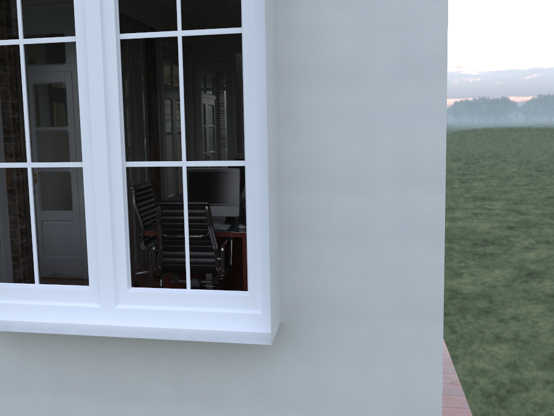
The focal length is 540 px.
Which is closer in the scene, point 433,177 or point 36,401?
point 433,177

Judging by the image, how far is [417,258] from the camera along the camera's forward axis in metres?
2.32

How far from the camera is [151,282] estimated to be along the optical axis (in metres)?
5.61

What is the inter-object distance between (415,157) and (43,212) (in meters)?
4.65

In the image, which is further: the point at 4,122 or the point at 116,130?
the point at 4,122

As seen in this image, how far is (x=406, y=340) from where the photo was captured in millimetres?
2376

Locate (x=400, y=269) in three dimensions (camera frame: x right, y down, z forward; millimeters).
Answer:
(528, 261, 2335)

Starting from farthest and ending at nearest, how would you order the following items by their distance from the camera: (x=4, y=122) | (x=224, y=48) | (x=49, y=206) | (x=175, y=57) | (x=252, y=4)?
(x=224, y=48)
(x=175, y=57)
(x=49, y=206)
(x=4, y=122)
(x=252, y=4)

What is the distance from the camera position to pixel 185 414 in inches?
102

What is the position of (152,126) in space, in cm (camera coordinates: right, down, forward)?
(-149, -98, 646)

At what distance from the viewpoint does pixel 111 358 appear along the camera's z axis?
103 inches

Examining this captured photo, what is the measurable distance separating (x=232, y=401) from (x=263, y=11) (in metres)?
1.74

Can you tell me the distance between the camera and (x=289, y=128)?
232cm

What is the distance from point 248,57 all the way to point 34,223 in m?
1.25

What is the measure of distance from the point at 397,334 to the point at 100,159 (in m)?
1.50

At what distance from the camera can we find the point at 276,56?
2280mm

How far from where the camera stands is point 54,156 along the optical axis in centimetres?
565

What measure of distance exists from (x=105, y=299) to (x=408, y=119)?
1.53 meters

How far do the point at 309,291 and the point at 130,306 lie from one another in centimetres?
80

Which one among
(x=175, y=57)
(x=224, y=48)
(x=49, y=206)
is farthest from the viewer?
(x=224, y=48)

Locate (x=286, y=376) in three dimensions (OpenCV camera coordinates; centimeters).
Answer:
(4, 76, 249)

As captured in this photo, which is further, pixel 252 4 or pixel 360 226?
pixel 360 226

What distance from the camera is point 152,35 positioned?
89.0 inches
